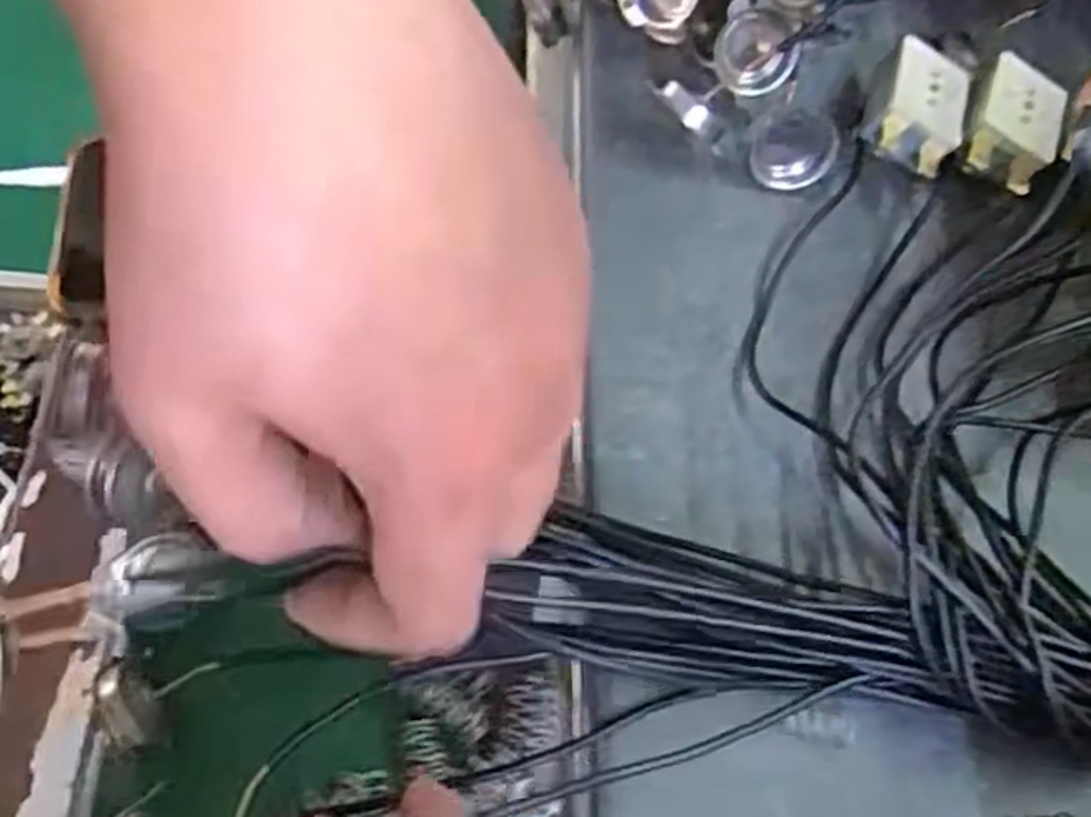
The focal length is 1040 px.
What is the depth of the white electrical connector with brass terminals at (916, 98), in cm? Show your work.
Edge pixels: (945, 54), (893, 161)
Physical size ~ 4.0 cm
Apparent size = sqrt((945 - 893)**2 + (161 - 54)**2) = 119 px
Depth = focal length * physical size / apparent size = 1040 * 4.0 / 119 = 35.0 cm
